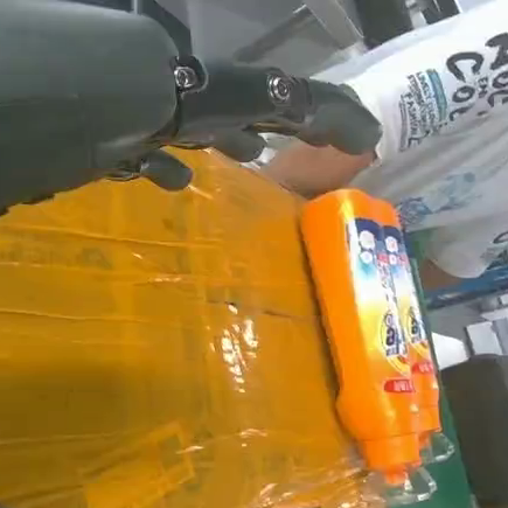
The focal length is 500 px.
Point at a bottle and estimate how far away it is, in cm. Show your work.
Location: (343, 232)
Edge pixels: (335, 192), (392, 486)
Apparent size = √((392 - 335)² + (486 - 192)²) = 299 px
Actual size ≈ 28.0 cm
Depth = focal length × actual size / apparent size = 500 × 28.0 / 299 = 46.8 cm
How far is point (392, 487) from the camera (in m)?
0.44
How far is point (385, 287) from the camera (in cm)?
49.2
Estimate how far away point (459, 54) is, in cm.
54.3
